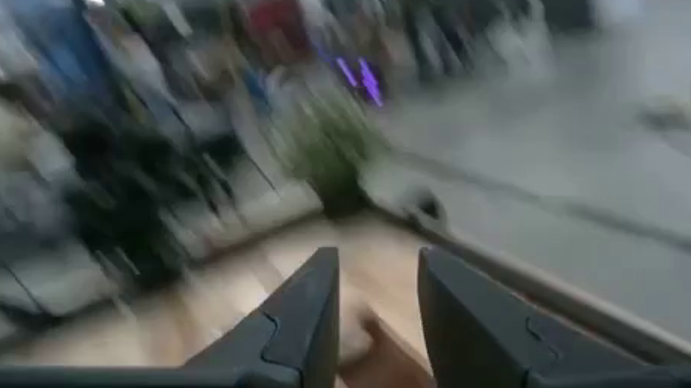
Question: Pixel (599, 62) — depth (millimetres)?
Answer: 4456 millimetres.

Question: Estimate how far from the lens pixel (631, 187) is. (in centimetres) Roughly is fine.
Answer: 251 centimetres.

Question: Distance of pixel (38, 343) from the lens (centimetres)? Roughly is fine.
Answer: 70 centimetres.

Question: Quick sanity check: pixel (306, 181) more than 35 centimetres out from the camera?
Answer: Yes.

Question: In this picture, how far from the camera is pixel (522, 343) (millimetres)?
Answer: 65 millimetres.

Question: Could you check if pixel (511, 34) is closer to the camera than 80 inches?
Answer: No.

